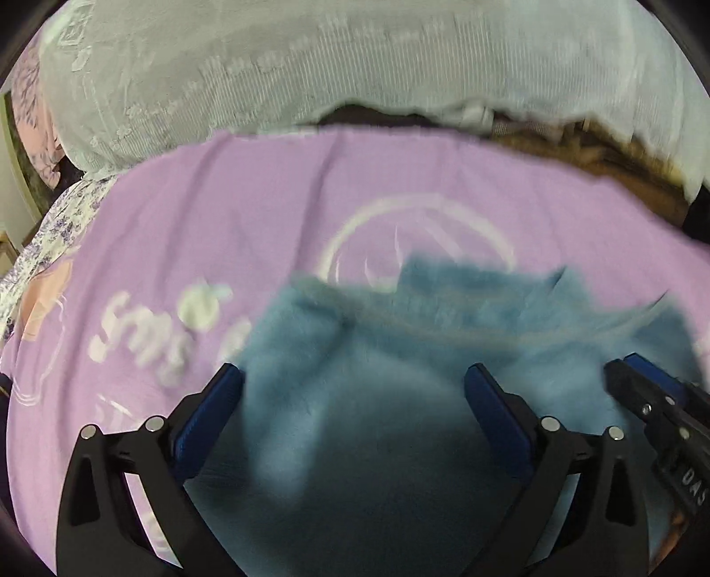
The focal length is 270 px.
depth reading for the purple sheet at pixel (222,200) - 249 mm
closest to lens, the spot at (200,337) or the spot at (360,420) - the spot at (360,420)
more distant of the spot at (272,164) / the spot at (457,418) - the spot at (272,164)
